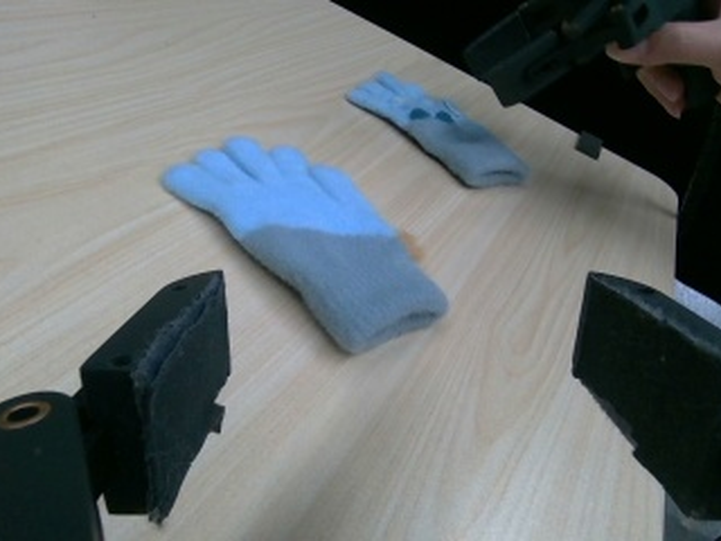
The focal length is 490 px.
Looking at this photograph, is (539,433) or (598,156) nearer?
(539,433)

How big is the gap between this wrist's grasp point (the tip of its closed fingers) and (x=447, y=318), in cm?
10.6

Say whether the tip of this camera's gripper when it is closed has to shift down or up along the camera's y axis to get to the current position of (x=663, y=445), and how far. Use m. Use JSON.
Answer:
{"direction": "down", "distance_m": 0.020}

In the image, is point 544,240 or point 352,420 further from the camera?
point 544,240

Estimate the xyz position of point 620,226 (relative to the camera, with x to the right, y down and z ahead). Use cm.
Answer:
(17.6, -3.0, 32.9)

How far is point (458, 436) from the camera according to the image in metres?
0.173

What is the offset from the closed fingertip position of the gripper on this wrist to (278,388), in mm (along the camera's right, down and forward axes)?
(-37, 32, 51)

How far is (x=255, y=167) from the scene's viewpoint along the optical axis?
0.767 feet

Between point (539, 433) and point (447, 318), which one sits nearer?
point (539, 433)

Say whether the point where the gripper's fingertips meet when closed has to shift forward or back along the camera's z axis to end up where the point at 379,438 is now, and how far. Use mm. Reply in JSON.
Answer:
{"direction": "forward", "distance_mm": 49}

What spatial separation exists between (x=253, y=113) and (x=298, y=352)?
0.553 feet

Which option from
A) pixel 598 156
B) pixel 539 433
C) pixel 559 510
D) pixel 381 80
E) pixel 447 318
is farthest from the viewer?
pixel 598 156

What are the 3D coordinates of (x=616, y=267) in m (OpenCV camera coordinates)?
(0.153, -0.002, 0.291)

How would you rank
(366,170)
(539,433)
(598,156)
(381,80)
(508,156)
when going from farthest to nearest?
(598,156), (381,80), (508,156), (366,170), (539,433)

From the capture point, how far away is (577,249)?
0.290 m

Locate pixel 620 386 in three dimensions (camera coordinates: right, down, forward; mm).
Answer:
(46, 20, 85)

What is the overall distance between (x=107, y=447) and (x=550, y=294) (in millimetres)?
228

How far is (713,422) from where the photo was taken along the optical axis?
0.067 meters

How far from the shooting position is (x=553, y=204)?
0.324m

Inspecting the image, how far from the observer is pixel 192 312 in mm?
82

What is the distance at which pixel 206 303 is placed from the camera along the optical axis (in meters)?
0.088

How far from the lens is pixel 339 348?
18.4cm

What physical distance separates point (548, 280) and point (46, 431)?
0.243 meters

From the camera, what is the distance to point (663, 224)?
35.5 centimetres

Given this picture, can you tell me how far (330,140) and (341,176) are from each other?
5.3 centimetres

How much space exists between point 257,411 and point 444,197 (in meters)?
0.177

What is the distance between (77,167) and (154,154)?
0.035 m
